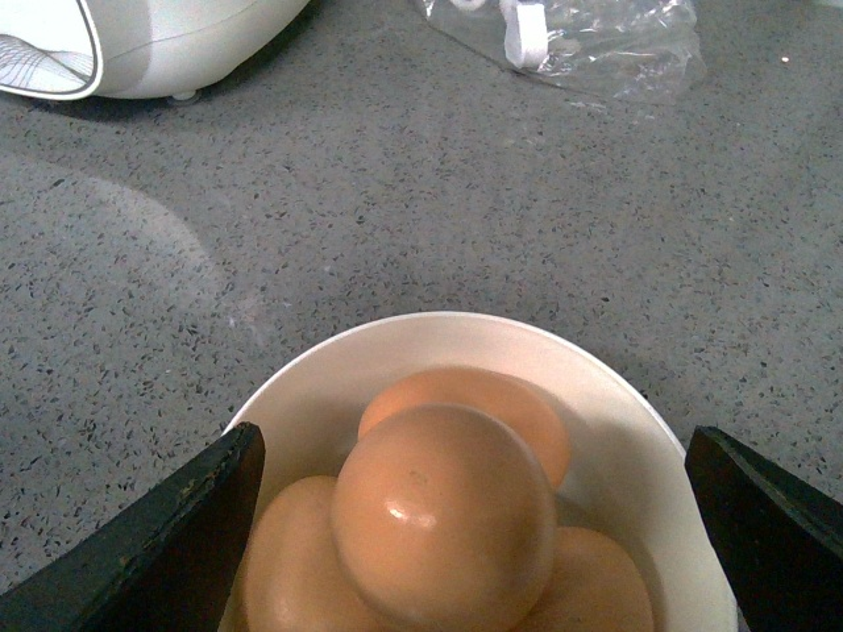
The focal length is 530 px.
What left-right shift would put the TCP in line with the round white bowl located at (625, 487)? 4.4 centimeters to the right
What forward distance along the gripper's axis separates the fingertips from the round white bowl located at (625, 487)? 2.0 centimeters
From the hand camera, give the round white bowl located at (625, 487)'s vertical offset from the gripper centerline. 3.5 centimeters down
